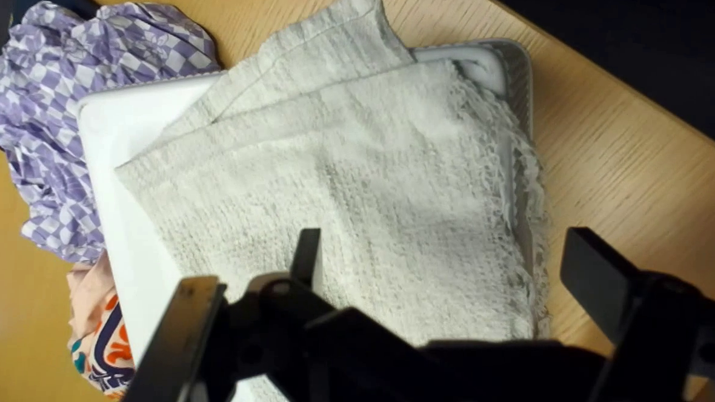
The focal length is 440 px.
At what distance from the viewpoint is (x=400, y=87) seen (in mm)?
201

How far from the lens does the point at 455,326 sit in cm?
22.3

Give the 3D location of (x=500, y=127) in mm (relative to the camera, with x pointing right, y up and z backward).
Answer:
(63, 32, -193)

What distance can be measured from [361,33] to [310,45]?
0.027 meters

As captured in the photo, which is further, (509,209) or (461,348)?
(509,209)

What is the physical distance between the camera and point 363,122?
0.702 ft

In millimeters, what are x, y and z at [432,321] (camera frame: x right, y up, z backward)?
(39, -62, -228)

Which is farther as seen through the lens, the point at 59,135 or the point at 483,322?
the point at 59,135

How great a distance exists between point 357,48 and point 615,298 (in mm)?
151

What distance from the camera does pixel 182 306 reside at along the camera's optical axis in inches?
4.15

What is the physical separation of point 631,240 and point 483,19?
0.667 feet

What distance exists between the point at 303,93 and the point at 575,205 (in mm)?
236

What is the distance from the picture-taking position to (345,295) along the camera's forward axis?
0.244 meters

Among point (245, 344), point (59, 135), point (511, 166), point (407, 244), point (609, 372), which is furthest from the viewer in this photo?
point (59, 135)

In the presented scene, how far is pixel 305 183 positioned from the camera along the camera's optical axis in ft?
0.763

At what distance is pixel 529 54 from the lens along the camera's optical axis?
1.092 feet

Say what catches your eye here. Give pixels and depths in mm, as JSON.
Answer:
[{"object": "cloth", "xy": [353, 179], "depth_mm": 224}]

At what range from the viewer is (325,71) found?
22.1cm
